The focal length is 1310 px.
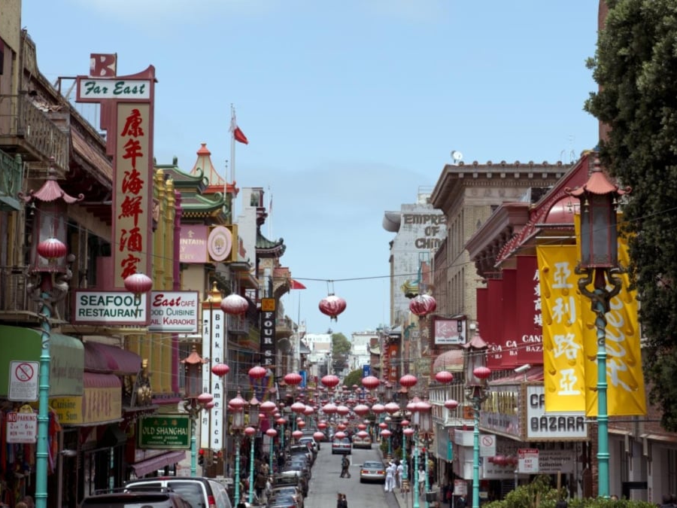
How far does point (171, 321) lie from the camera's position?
36.6 meters

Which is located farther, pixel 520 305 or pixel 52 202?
pixel 520 305

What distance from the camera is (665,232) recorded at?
71.7 feet

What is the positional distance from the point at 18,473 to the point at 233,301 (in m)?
10.5

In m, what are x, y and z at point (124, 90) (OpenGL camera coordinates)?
(-5.62, 4.29, -34.19)

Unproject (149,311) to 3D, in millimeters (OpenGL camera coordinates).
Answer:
(-4601, -1391, -31656)

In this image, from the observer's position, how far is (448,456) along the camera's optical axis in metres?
63.5

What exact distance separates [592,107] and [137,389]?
20.1 m

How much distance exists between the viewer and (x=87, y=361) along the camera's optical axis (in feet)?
105

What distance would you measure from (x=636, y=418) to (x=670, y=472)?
161 centimetres

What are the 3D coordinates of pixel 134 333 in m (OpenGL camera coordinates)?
(-5.65, -2.20, -35.97)

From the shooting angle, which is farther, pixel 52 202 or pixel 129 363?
pixel 129 363

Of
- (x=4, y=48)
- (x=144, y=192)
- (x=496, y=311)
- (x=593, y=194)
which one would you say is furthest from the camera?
(x=496, y=311)

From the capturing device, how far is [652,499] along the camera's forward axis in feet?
105

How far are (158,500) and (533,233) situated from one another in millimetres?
17929

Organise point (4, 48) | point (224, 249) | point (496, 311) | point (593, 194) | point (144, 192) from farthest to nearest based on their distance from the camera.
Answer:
1. point (224, 249)
2. point (496, 311)
3. point (144, 192)
4. point (4, 48)
5. point (593, 194)

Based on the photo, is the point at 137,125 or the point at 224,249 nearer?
the point at 137,125

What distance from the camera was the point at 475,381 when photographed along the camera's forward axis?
36.0 meters

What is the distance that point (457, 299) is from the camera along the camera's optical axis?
73.2 m

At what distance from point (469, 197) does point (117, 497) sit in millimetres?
53751

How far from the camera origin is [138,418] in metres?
43.1

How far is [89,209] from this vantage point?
3630 centimetres

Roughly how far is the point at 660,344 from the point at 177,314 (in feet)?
54.3
